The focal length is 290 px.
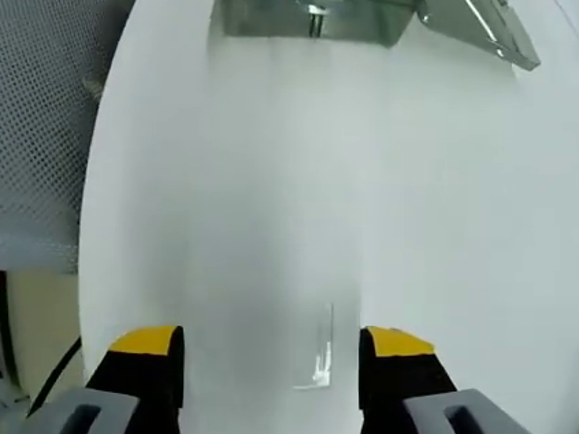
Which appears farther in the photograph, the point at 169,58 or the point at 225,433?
the point at 169,58

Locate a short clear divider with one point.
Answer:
(319,351)

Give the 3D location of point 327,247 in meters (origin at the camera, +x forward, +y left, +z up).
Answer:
(0.140, -0.019, -0.015)

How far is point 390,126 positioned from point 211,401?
178mm

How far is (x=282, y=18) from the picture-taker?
5.33 inches

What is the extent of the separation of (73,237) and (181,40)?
0.14 m

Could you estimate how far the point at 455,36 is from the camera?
131 millimetres

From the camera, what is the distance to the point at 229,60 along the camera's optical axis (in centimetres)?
15.2

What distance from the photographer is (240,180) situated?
0.466 ft

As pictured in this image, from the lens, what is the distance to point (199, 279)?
5.28 inches

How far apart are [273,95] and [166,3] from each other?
123 mm

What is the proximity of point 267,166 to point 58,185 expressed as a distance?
124mm

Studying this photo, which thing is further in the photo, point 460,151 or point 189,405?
point 460,151

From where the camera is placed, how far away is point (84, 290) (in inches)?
5.07

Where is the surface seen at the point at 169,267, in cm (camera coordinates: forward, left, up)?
(13.4, 6.0, -2.6)

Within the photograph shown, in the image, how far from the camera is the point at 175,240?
0.447 ft

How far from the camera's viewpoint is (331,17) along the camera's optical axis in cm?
13.3
